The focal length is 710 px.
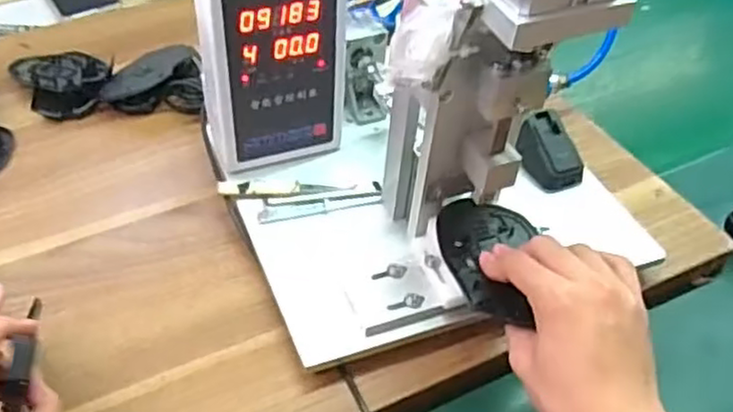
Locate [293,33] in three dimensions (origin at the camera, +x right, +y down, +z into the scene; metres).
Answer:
(-0.059, -0.131, 0.545)

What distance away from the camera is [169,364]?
50.7 cm

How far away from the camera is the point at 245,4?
1.683 feet

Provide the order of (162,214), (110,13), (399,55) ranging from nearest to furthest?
(399,55), (162,214), (110,13)

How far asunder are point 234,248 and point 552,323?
0.896ft

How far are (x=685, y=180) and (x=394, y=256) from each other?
1.138ft

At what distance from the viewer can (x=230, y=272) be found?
1.865 ft

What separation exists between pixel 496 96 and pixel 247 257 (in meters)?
0.25

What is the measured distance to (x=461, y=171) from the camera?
1.669 feet

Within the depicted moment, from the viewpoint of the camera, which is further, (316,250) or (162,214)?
(162,214)

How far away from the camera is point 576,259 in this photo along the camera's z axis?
1.470ft

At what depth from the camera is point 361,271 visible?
53.4 cm

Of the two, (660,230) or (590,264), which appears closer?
(590,264)

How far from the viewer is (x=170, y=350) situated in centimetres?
51.5

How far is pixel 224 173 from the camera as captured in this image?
611mm

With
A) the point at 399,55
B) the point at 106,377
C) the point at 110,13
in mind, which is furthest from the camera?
the point at 110,13

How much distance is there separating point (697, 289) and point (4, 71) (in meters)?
0.70

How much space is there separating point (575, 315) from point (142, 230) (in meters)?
0.36

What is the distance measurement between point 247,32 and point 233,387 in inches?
10.29

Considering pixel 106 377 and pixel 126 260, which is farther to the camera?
pixel 126 260

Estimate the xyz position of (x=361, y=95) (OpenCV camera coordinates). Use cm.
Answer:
(-0.8, -10.4, 68.0)

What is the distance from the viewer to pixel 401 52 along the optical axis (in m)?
0.43

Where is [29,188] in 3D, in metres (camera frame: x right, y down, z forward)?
(-0.308, -0.016, 0.619)
